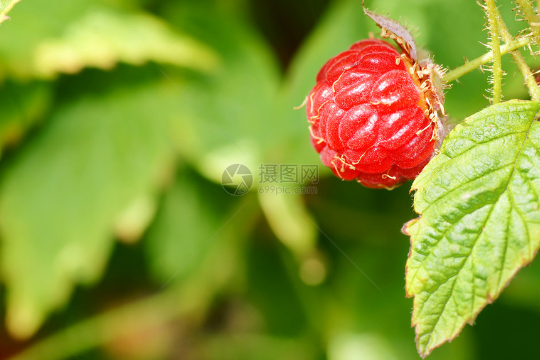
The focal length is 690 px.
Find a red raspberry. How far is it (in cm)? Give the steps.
Position in the image: (372, 115)
Endpoints: (353, 44), (390, 187)
Size in pixels = √((390 - 353)² + (187 - 44)²) = 148 px
True size ≈ 1.7 cm
Distance = focal length · true size / size in pixels = 690 · 1.7 / 148 = 7.9 cm
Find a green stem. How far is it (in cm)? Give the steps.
Position in the image: (485, 59)
Endpoints: (442, 80), (529, 38)
Size in pixels = √((529 - 442)² + (80 - 38)²) = 97 px
True size ≈ 1.0 cm
Distance = focal length · true size / size in pixels = 690 · 1.0 / 97 = 7.1 cm
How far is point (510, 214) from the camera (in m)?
0.069
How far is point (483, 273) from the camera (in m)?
0.069
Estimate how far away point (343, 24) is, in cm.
11.1
